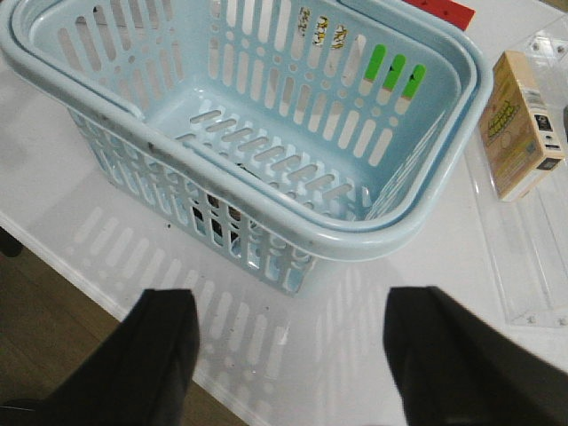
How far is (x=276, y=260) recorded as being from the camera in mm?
372

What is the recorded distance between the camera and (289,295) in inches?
15.77

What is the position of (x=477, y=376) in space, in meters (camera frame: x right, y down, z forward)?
(0.035, 0.031, 0.078)

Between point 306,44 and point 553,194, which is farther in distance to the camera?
point 553,194

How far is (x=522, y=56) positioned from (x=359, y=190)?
244mm

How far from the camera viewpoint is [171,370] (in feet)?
0.28

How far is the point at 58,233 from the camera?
410 millimetres

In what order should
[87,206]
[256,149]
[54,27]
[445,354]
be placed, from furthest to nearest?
1. [256,149]
2. [87,206]
3. [54,27]
4. [445,354]

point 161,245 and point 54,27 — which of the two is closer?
point 54,27

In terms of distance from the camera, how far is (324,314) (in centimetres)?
40.2

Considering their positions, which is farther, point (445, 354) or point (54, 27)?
point (54, 27)

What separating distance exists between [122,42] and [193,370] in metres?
0.38

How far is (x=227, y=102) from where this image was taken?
512 mm

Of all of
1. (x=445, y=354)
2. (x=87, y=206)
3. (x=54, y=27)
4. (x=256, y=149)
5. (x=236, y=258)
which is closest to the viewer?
(x=445, y=354)

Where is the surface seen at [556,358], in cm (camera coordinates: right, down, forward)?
(25.4, 14.4, 40.7)

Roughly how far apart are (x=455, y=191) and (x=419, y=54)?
7.74 inches

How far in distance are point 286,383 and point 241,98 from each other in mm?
306

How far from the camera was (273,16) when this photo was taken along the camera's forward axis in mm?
404

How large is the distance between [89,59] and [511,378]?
414 millimetres

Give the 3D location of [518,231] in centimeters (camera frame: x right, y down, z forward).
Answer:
(25.9, 3.1, 48.0)

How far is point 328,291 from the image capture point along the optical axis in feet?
1.36

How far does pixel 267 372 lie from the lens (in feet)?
1.21

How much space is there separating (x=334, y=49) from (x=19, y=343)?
1.08 m
